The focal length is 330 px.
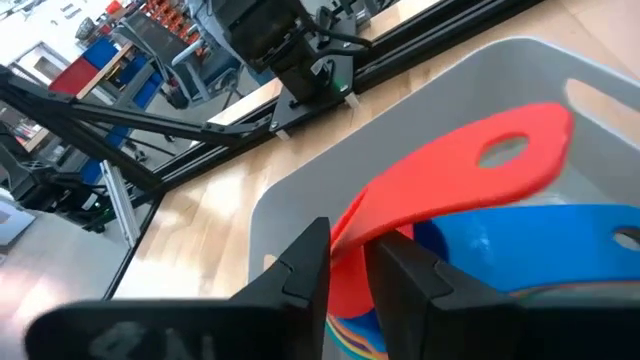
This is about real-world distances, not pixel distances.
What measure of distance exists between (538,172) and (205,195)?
1.531 ft

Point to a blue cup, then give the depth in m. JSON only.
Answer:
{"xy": [540, 245], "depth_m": 0.120}

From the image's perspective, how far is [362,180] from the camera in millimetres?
230

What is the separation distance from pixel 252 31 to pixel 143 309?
0.35 m

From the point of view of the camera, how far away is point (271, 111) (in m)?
0.49

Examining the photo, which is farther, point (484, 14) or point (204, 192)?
point (204, 192)

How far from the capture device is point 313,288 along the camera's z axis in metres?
0.06

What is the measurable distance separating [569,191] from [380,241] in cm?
16.2

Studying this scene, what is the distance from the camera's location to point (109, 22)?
3.98 metres

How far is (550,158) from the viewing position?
65 mm

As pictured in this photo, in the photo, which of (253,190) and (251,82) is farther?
(251,82)

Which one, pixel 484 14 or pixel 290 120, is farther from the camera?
pixel 290 120

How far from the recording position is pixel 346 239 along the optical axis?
0.10m

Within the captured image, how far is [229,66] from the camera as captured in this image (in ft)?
8.05

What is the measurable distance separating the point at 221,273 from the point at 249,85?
2.57 m

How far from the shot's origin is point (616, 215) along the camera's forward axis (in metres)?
0.12

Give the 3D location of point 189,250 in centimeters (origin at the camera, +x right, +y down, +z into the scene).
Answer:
(-16.3, 9.1, 41.2)

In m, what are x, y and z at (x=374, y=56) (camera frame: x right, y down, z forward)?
(0.070, -0.152, 0.404)
